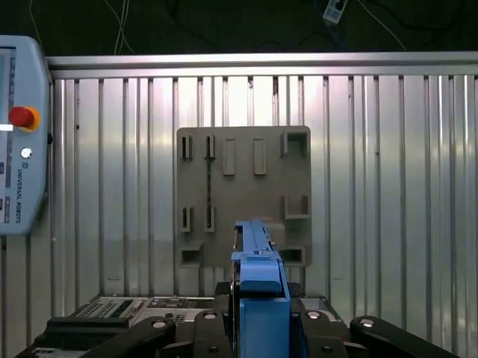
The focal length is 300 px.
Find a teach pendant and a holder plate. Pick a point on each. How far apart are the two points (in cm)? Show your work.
Teach pendant: at (19, 134), depth ≈ 43.5 cm
Holder plate: at (243, 194), depth ≈ 46.0 cm
Gap in the image plane ≈ 34.5 cm
Depth gap = 46.0 − 43.5 = 2.5 cm
Straight-line distance = √(gap in the image plane² + depth gap²) = √(34.5² + 2.5²) = 34.6 cm
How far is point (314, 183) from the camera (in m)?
0.47
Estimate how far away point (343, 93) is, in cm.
46.9
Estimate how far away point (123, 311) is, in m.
0.40
